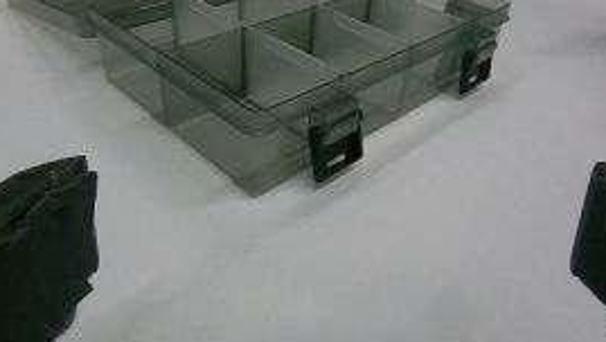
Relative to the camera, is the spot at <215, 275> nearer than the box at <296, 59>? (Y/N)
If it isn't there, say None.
Y
